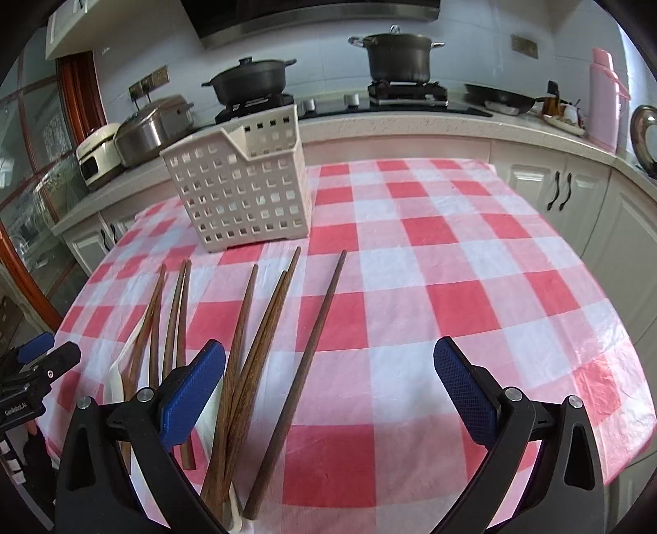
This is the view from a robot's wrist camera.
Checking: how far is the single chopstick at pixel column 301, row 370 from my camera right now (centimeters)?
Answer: 17.3
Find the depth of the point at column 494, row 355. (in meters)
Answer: 0.154
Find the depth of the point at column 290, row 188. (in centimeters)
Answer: 25.2
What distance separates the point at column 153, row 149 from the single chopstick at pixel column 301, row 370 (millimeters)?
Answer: 887
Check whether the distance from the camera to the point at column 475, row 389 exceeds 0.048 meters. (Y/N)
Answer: Y
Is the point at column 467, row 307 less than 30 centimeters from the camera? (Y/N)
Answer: Y
